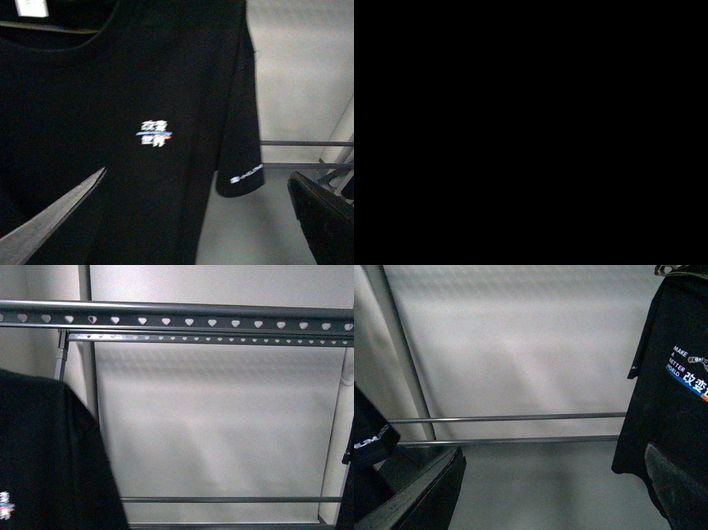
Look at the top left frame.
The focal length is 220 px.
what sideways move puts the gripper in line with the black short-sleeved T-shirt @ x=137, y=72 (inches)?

left 2.1 inches

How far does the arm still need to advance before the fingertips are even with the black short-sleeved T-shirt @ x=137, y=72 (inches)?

6.8 inches

